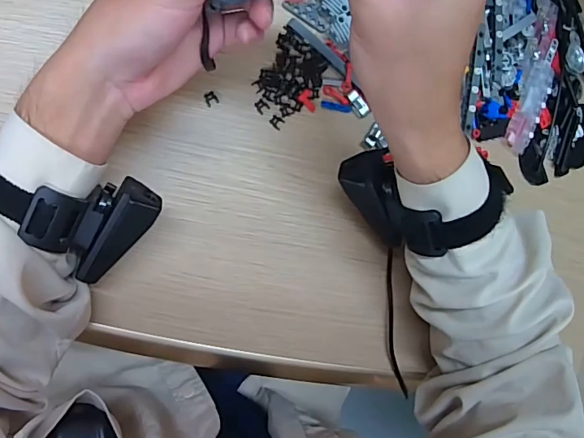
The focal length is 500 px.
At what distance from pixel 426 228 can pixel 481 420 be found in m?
0.149

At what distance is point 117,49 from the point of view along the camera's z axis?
0.214 meters

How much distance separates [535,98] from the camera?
1.356 ft

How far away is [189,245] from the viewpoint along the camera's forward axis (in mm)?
351

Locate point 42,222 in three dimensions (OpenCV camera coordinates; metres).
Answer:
(-0.131, 0.003, 0.241)

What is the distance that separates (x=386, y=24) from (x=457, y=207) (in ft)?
0.355

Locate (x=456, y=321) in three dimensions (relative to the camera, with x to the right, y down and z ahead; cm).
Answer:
(11.4, 6.8, 32.2)

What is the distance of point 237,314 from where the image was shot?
366 mm

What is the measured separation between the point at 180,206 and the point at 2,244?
0.138 meters

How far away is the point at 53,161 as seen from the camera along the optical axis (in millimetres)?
235

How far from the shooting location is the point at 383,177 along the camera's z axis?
318 mm

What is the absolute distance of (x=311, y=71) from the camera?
366 millimetres

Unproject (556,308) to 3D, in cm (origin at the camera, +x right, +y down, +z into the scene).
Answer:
(18.5, 6.0, 30.3)

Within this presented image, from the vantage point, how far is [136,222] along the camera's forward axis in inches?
11.39

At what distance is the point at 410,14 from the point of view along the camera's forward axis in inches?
8.32
